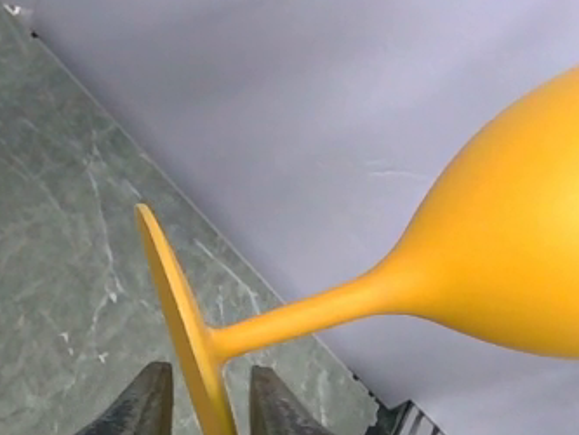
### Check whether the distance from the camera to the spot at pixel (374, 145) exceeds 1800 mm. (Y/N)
N

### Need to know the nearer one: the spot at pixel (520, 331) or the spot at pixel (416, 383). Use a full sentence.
Between the spot at pixel (520, 331) and the spot at pixel (416, 383), the one closer to the camera is the spot at pixel (520, 331).

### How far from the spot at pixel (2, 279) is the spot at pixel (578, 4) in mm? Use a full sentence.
Measured point to point, the spot at pixel (578, 4) and the spot at pixel (2, 279) are 575 mm apart.

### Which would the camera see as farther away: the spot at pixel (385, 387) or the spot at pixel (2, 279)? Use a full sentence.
In terms of distance to the camera, between the spot at pixel (385, 387) and the spot at pixel (2, 279) the larger belongs to the spot at pixel (385, 387).

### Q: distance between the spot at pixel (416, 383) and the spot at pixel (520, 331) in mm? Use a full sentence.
Measured point to point, the spot at pixel (416, 383) and the spot at pixel (520, 331) are 746 mm apart.

